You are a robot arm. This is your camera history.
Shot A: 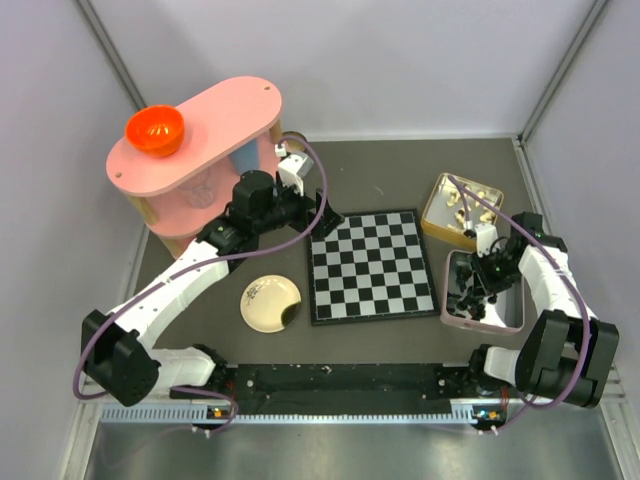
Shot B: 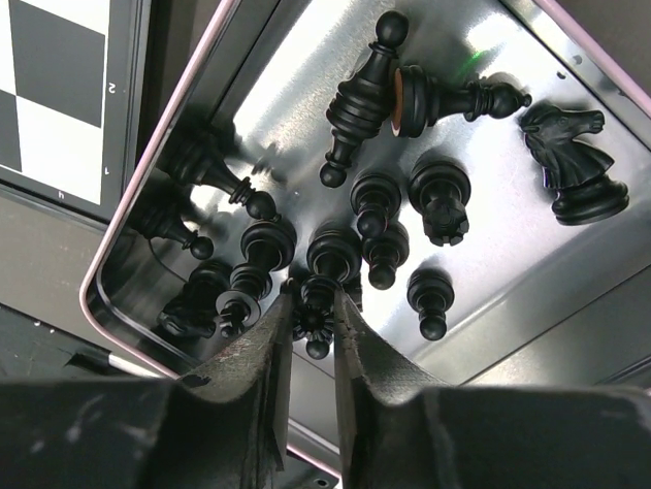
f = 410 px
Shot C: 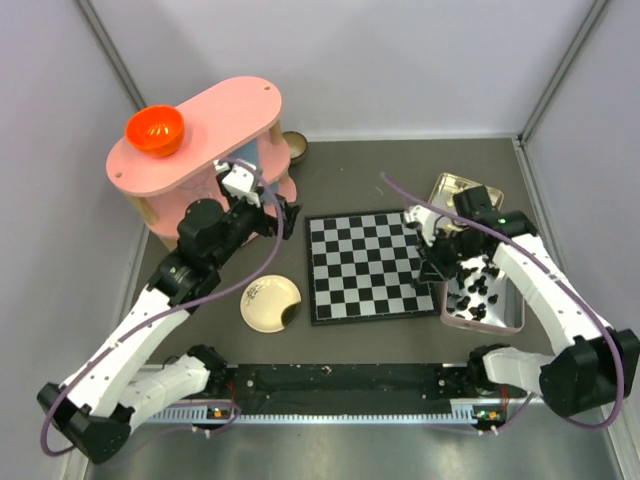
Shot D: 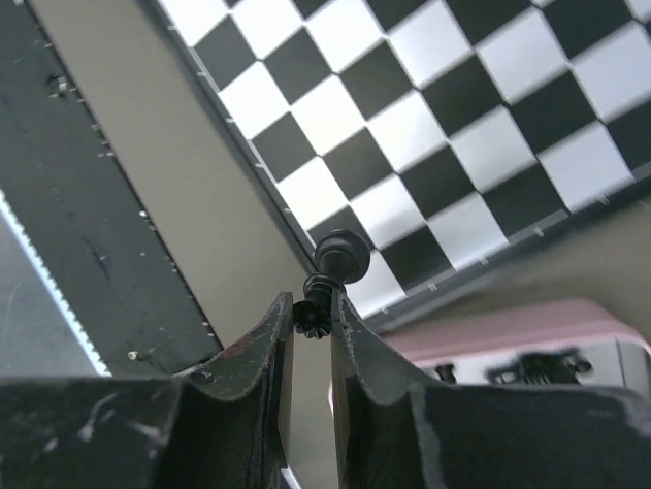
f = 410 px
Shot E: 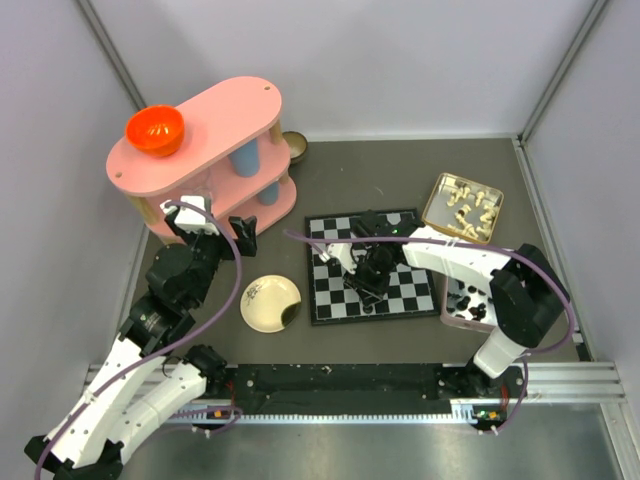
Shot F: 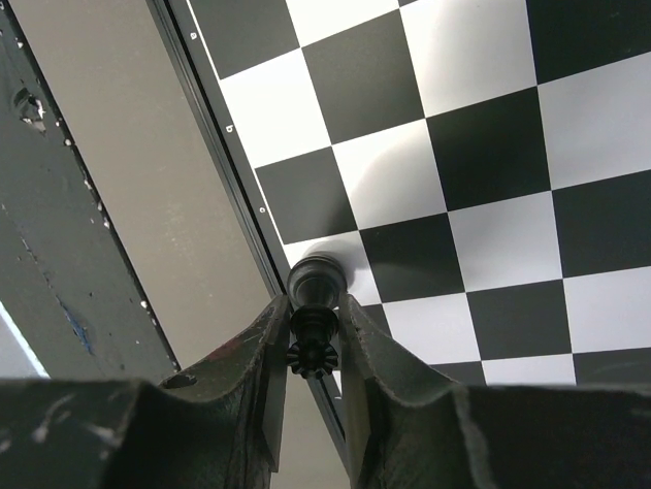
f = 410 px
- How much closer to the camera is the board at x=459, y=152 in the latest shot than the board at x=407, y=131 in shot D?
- 101 mm
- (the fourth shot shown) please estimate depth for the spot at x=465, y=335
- 248 mm
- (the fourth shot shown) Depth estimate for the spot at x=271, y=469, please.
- 66 mm
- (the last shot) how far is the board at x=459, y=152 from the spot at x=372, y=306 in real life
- 75 mm
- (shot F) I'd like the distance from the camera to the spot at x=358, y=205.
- 160 mm
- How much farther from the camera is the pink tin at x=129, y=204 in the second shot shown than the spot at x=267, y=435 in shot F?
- 55 mm
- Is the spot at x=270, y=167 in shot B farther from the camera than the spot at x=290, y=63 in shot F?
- yes
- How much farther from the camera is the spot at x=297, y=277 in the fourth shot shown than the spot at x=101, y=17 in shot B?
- 165 mm
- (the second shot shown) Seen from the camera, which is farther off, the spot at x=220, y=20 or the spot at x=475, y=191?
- the spot at x=475, y=191
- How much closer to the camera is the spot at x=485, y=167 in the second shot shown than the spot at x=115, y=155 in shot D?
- 158 mm
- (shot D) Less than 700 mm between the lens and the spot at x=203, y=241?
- yes
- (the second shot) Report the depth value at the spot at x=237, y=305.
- 150 mm
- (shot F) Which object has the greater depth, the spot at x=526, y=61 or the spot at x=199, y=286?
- the spot at x=199, y=286
